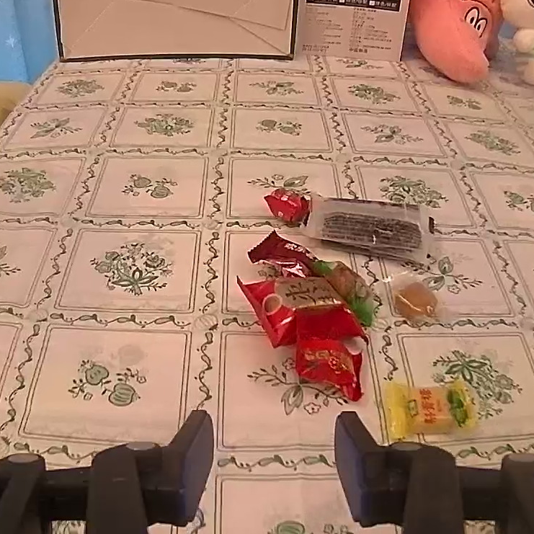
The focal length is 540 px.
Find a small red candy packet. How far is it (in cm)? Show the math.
Pixel: (324, 361)
Endpoints: (296, 350), (359, 377)
Size in pixels = √((359 − 296)² + (377 − 350)²) = 69 px
Physical size ≈ 3.6 cm
Distance from the camera = focal length × physical size ÷ size in pixels = 540 × 3.6 ÷ 69 = 28.2 cm
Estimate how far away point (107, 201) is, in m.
0.380
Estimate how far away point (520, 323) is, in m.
0.322
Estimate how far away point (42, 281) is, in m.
0.320
